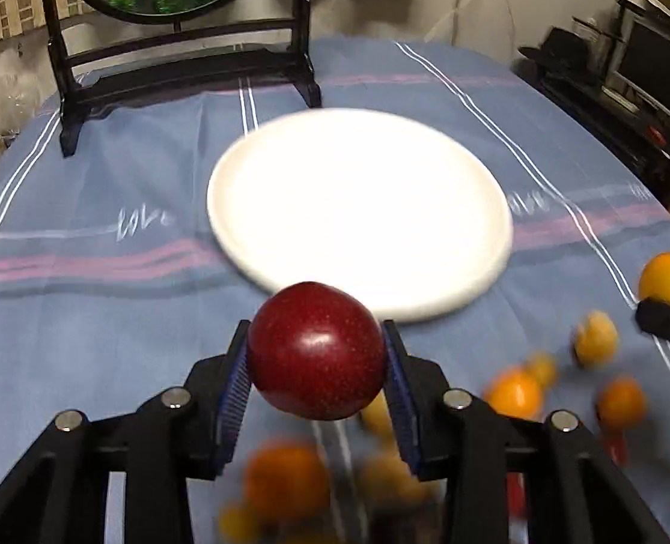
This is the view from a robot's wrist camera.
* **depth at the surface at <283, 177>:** 335 millimeters
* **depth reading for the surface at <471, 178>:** 332 millimeters
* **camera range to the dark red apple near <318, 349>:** 91 millimeters
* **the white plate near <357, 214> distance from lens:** 313 millimeters
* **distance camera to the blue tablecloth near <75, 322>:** 220 millimeters
